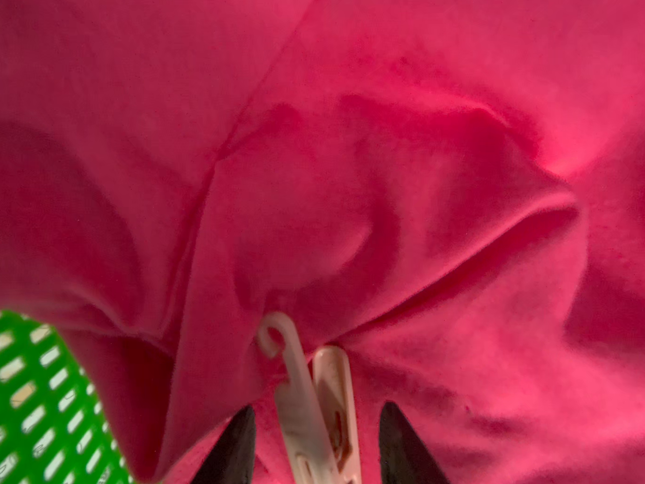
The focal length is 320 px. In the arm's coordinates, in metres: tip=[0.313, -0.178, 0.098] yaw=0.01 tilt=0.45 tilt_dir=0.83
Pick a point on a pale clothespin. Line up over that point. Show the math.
Pale clothespin: pixel (320, 446)
Going straight down, the gripper lands at: (313, 416)
Error right in the picture ≈ -0.001 m
Error up in the picture ≈ -0.003 m
Picture right, in the arm's axes = (cos(yaw), sin(yaw)) = (cos(0.01), sin(0.01)) = (1.000, 0.010)
Picture up, in the arm's axes = (-sin(yaw), cos(yaw)) = (-0.010, 1.000)
Move = error right × picture right + error up × picture up = -0.001 × (1.000, 0.010) + (-0.003) × (-0.010, 1.000) = (-0.001, -0.003) m
Target = tip + move = (0.313, -0.178) + (-0.001, -0.003) = (0.312, -0.181) m
Distance to move = √((-0.001)² + (-0.003)²) = 0.003 m
Lined up before moving (within 0.02 m)? 0.003 < 0.02, so yes
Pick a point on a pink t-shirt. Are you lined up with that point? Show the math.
Pink t-shirt: pixel (394, 153)
Going straight down, the gripper lands at: (313, 416)
Error right in the picture ≈ 0.019 m
Error up in the picture ≈ 0.072 m
Picture right, in the arm's axes = (cos(yaw), sin(yaw)) = (cos(0.01), sin(0.01)) = (1.000, 0.010)
Picture up, in the arm's axes = (-sin(yaw), cos(yaw)) = (-0.010, 1.000)
Move = error right × picture right + error up × picture up = 0.019 × (1.000, 0.010) + 0.072 × (-0.010, 1.000) = (0.018, 0.072) m
Target = tip + move = (0.313, -0.178) + (0.018, 0.072) = (0.331, -0.106) m
Distance to move = √(0.018² + 0.072²) = 0.074 m
Lined up (within 0.02 m)? 0.074 ≥ 0.02, so no
